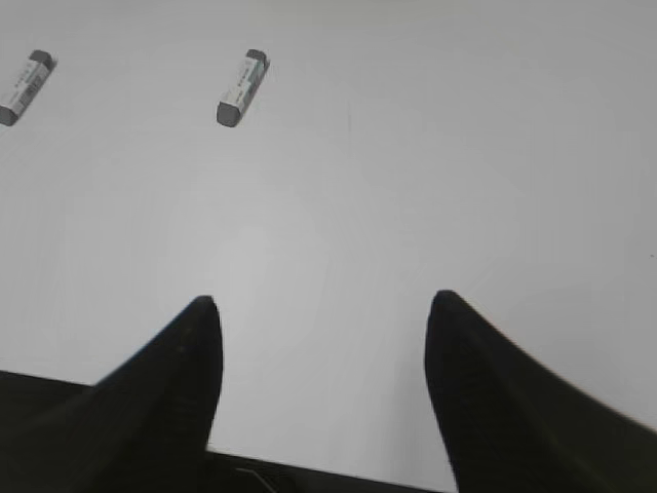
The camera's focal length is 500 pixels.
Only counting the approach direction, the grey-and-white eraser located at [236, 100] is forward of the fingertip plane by 28.0 centimeters.
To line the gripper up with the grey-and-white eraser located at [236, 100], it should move 6.0 centimeters left and 0.5 centimeters up.
